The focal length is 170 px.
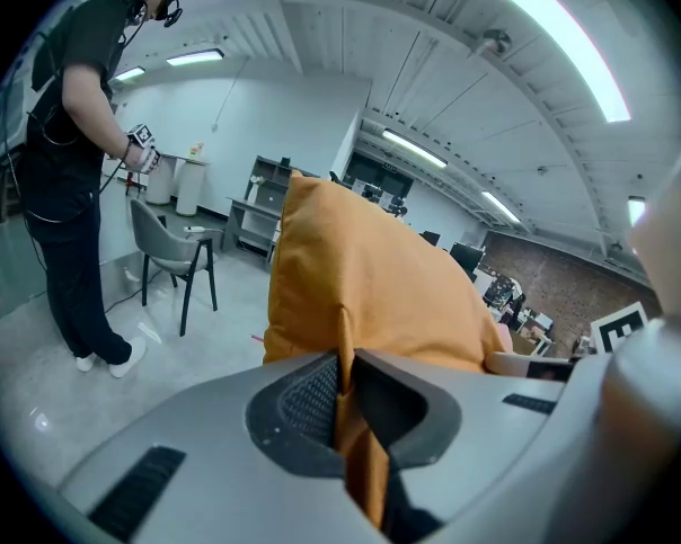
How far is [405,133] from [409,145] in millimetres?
397

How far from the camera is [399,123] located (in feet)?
7.343

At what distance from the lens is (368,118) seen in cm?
223.8

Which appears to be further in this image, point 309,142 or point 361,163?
point 361,163

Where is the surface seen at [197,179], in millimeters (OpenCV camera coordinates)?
(-1984, -1274, 1783)

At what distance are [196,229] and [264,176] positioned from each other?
3.385ft

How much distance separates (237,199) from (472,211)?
218.53 inches

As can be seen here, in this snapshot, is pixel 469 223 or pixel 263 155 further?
pixel 469 223

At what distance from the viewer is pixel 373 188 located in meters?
4.272

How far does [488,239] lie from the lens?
4.169 metres

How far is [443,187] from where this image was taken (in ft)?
12.640

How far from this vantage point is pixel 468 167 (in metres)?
2.473

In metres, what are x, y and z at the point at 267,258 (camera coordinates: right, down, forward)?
(-0.870, -0.160, 1.949)

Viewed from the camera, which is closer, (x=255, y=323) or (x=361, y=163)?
(x=255, y=323)

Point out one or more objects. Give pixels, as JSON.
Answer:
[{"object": "orange pillow", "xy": [362, 284]}]

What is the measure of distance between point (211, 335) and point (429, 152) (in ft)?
11.287

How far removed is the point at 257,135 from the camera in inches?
68.39

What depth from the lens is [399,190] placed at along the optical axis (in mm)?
4280
